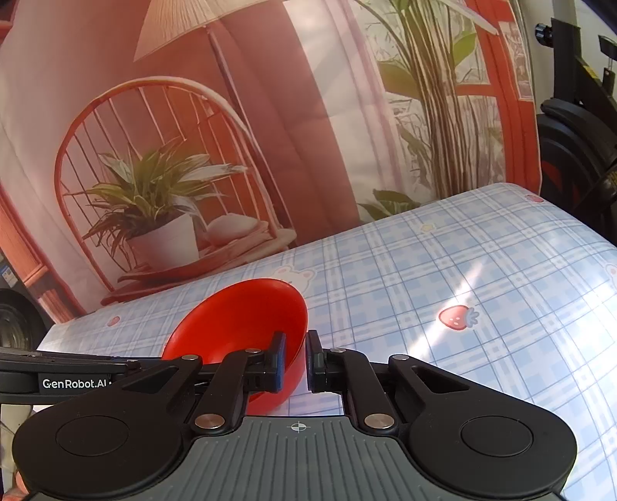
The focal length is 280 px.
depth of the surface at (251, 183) about 0.431 metres
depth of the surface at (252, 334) about 0.207 metres
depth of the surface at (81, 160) about 0.371 metres
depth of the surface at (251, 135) about 0.382 metres
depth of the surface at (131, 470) about 0.037 metres
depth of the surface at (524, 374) about 0.129 metres
